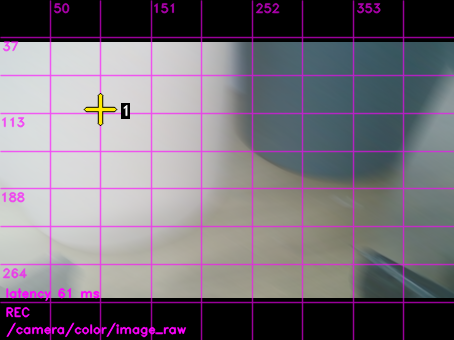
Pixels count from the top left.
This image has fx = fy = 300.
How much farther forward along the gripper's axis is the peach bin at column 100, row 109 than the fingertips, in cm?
~7.4 centimetres.
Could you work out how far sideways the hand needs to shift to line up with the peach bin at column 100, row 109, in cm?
Left 5.7 centimetres.
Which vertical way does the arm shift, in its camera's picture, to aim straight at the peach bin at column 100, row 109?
Up.
